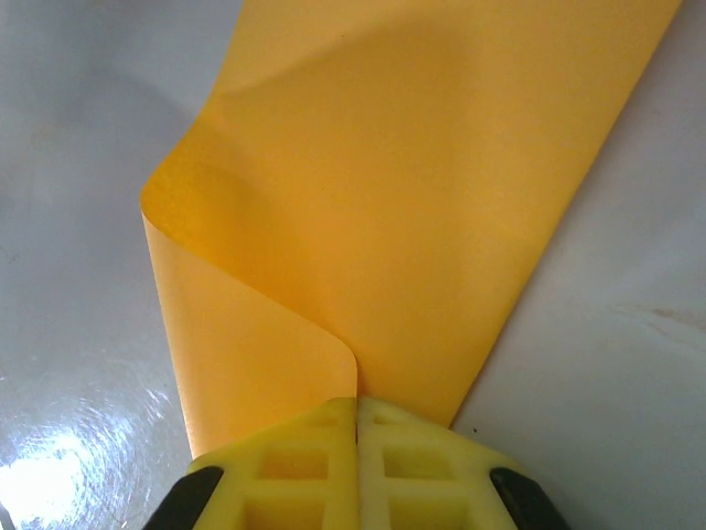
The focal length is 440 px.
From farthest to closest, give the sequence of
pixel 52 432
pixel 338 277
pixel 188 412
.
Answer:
pixel 52 432 → pixel 188 412 → pixel 338 277

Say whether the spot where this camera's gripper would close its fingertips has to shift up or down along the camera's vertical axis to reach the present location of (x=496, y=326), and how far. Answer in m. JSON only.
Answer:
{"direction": "up", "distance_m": 0.022}

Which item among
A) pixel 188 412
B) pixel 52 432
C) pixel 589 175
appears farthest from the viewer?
pixel 52 432

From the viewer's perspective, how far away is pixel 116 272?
150mm

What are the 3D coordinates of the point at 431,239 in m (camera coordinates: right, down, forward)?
(0.016, -0.005, 0.085)

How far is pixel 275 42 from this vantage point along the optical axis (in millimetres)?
108

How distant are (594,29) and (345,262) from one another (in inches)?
2.43

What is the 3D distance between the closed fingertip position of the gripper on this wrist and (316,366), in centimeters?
1.5

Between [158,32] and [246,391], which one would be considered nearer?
[246,391]

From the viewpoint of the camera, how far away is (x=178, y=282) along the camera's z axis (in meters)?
0.127

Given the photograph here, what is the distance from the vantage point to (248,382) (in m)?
0.111

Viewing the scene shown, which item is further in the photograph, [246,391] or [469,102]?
[246,391]

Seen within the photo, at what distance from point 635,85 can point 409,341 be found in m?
0.059

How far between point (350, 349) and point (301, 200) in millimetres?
36

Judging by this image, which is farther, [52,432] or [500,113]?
[52,432]

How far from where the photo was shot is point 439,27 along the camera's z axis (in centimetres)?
8.5

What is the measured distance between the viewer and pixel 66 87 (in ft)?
0.555

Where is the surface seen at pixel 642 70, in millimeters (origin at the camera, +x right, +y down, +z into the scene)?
(46, -31, 67)

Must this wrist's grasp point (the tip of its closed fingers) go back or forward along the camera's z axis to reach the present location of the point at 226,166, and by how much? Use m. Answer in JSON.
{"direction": "forward", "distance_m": 0.022}

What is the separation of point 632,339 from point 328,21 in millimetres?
90

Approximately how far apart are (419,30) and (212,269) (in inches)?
3.07

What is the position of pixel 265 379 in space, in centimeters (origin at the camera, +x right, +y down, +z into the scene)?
(-2.1, 2.9, 10.8)

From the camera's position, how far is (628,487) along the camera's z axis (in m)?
0.069

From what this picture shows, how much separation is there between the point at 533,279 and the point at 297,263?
0.053 meters

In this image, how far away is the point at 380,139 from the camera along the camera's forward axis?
0.298 ft

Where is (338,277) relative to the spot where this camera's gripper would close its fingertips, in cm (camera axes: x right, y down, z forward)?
(-0.4, -3.1, 0.3)

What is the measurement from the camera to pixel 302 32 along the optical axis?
0.103 metres
